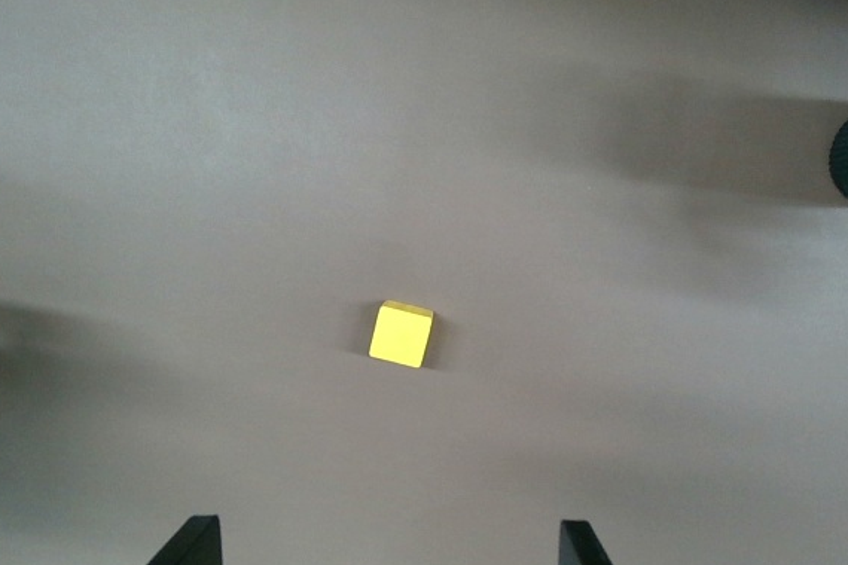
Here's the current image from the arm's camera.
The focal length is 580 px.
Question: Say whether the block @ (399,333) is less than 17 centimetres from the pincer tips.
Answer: no

